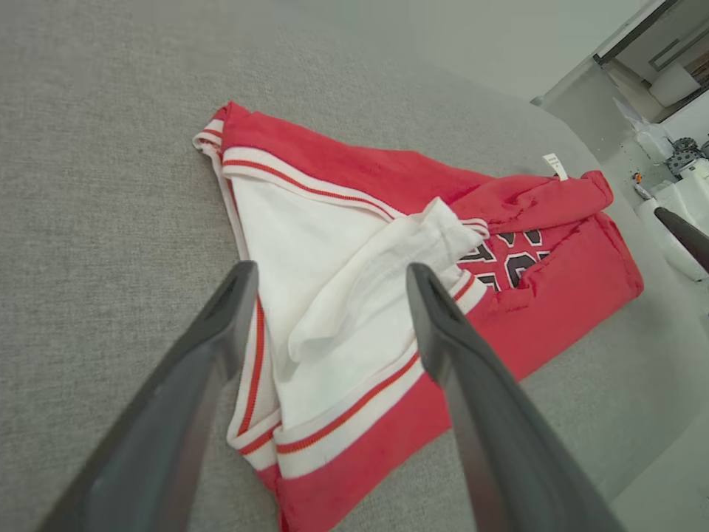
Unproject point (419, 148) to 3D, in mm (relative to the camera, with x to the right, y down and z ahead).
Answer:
(55, -100, 309)

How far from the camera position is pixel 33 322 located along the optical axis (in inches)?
4.84

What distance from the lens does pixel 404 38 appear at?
772mm

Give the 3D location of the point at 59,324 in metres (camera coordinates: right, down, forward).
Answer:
(-0.113, 0.023, 0.127)

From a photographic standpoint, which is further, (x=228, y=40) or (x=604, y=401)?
(x=604, y=401)

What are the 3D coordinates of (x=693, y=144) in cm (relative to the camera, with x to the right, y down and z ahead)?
(255.1, -91.5, 279.9)

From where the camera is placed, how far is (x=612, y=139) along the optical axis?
2646 millimetres

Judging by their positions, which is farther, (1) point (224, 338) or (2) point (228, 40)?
(2) point (228, 40)

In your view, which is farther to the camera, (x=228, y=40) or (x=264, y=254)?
(x=228, y=40)

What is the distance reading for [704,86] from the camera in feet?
11.636

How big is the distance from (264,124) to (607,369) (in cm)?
34.7

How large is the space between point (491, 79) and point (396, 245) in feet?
3.251

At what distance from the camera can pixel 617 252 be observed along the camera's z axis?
1.304 feet

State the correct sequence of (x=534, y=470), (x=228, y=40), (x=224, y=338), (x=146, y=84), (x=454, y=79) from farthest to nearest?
(x=454, y=79) > (x=228, y=40) > (x=146, y=84) > (x=224, y=338) > (x=534, y=470)

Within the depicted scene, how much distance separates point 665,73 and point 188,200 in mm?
5231

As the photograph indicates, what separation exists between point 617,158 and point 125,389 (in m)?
3.069

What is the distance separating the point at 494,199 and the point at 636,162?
3.031m

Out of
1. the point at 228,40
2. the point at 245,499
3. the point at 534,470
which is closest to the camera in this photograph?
the point at 534,470

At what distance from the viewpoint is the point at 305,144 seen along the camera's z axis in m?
0.204

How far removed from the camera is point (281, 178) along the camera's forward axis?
183mm

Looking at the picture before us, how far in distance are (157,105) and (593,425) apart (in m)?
0.380

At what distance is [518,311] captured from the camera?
0.270 metres

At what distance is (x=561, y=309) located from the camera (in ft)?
0.986
